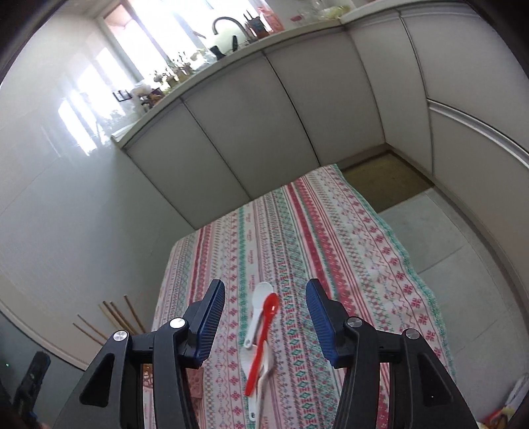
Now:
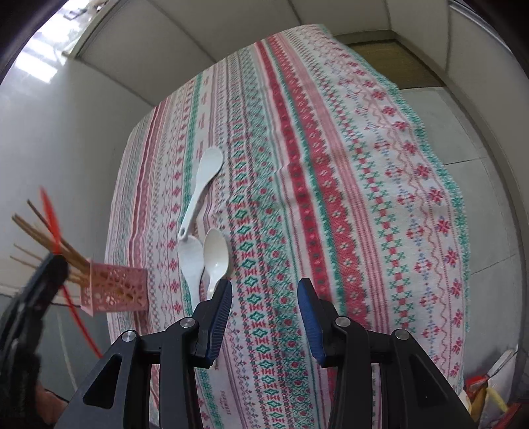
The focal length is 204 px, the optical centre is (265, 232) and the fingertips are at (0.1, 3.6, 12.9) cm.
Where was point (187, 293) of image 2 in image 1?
[246, 385]
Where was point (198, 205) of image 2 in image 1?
[258, 325]
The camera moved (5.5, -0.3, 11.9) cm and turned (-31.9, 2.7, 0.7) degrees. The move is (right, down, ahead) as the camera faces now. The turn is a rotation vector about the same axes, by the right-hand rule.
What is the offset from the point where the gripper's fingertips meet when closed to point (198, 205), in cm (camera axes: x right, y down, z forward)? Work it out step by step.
In image 1: (258, 325)
Lens distortion: small
With the camera's turn undone = (258, 325) rotated by (31.9, -2.7, -0.7) degrees = (249, 206)
Parallax in x = 249 - 198 = 51 px
Pixels from centre = 249 - 265 = -16 px
Depth = (focal length * move right - pixels from centre * move ahead) / parallax = (204 * 5.5 - (-16) * 11.9) / 51 = (1122 - (-190.4)) / 51 = 1312.4 / 51 = 25.7 cm
Right of the camera ~ -8.8 cm
Down from the camera ~ -3.5 cm
From the fingertips = (right, down, depth) - fingertips = (-8.8, -3.5, 25.7) - (0.1, 3.6, 12.9) = (-8.9, -7.1, 12.8) cm
Would closing now pinch that exact spot? no
